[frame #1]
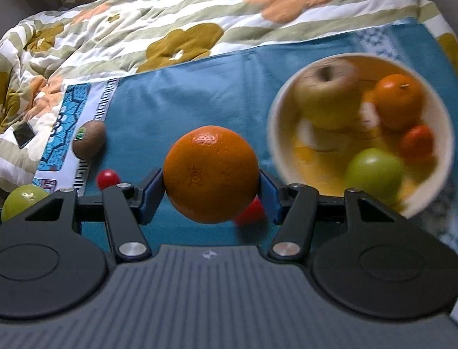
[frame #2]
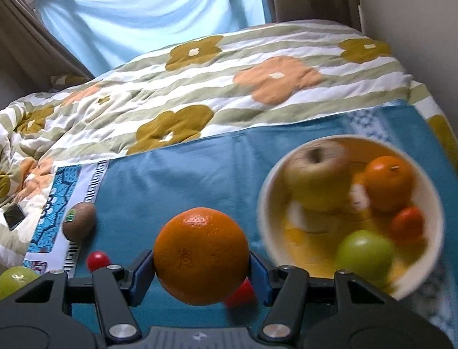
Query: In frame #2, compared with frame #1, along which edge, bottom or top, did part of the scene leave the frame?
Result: Bottom
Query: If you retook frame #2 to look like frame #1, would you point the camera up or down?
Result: Down
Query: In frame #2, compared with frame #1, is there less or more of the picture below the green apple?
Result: Less
